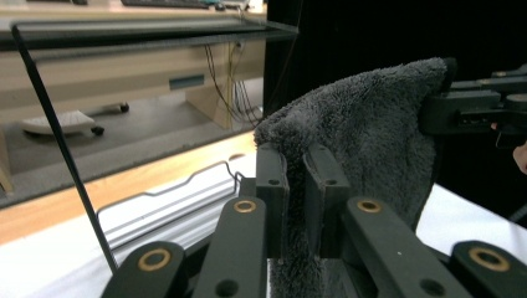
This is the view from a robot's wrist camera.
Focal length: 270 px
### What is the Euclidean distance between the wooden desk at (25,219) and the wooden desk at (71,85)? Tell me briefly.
It's about 40.1in.

